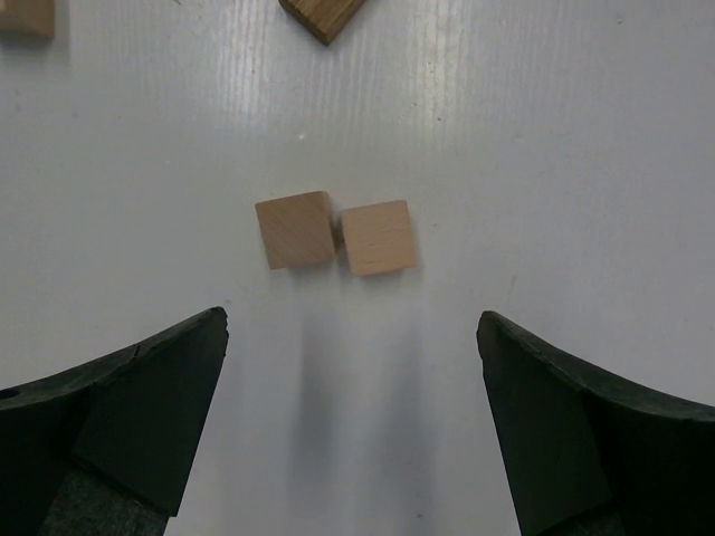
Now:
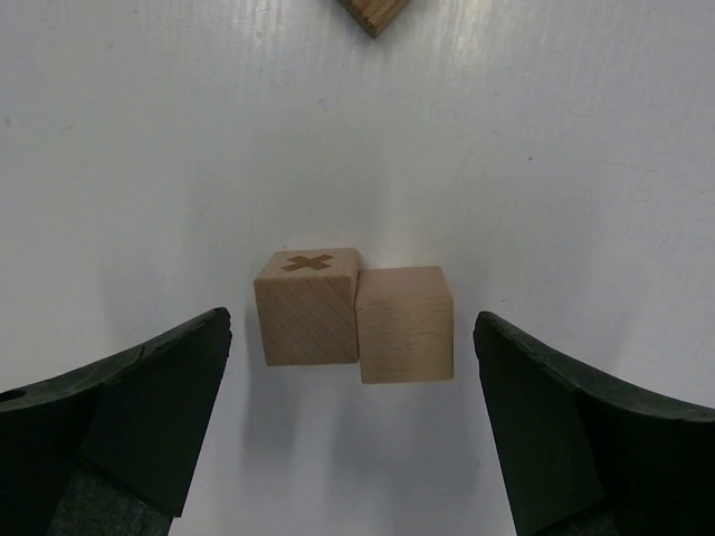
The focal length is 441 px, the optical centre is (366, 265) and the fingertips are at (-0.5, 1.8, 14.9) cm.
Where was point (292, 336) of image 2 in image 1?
[286, 242]
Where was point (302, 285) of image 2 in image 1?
[290, 203]
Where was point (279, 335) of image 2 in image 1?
[277, 242]
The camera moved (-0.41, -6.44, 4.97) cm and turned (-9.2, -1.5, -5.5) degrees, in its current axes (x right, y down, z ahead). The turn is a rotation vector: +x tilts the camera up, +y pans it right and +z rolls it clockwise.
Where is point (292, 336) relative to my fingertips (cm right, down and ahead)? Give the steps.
Match in image 1: (286, 242)
Lens distortion: small
Without the rotation = (286, 242) rotated by (9.2, 1.5, 5.5) degrees = (302, 163)
Shift in y = 163 − 336 = -173 px
Pixels from centre = 163 − 265 = -102 px
Depth = (focal length × move down − pixels from centre × move ahead) / shift = (441 × (-6.44) − (-102) × 4.97) / (-173) = (-2840.04 − (-506.94)) / (-173) = -2333.1 / (-173) = 13.5 cm
Right of the camera = (x − centre x) × depth / focal length = (292 − 366) × 13.5 / 441 = -2.3 cm
Down from the camera = (y − centre y) × depth / focal length = (336 − 265) × 13.5 / 441 = 2.2 cm
Offset = (right, down, depth) − fingertips = (-2.3, 2.2, 13.5) − (-0.5, 1.8, 14.9) = (-1.8, 0.4, -1.4) cm
Between the fingers? yes
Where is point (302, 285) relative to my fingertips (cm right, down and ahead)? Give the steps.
Match in image 1: (290, 203)
Lens distortion: small
Without the rotation = (290, 203) rotated by (9.2, 1.5, 5.5) degrees = (309, 122)
Shift in y = 122 − 285 = -163 px
Pixels from centre = 122 − 265 = -143 px
Depth = (focal length × move down − pixels from centre × move ahead) / shift = (441 × (-6.44) − (-143) × 4.97) / (-163) = (-2840.04 − (-710.71)) / (-163) = -2129.33 / (-163) = 13.1 cm
Right of the camera = (x − centre x) × depth / focal length = (302 − 366) × 13.1 / 441 = -1.9 cm
Down from the camera = (y − centre y) × depth / focal length = (285 − 265) × 13.1 / 441 = 0.6 cm
Offset = (right, down, depth) − fingertips = (-1.9, 0.6, 13.1) − (-0.5, 1.8, 14.9) = (-1.4, -1.2, -1.8) cm
Between the fingers? no
